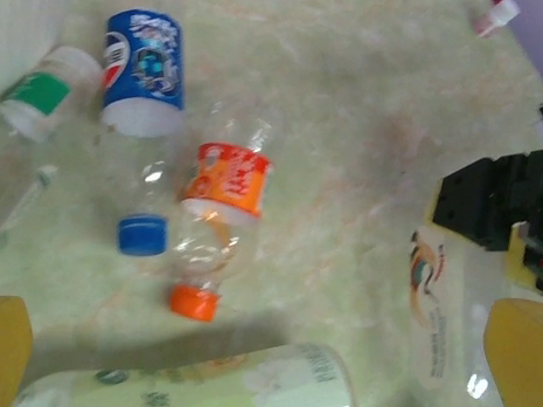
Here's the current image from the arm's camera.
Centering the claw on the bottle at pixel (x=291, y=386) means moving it 0.020 m to the right and 0.167 m down.
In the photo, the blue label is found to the left of the gripper.
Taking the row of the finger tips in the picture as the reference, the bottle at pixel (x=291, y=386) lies below it.
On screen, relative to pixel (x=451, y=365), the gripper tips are higher.
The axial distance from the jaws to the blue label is 0.247 m.
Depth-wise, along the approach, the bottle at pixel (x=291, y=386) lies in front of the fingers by 0.090 m.
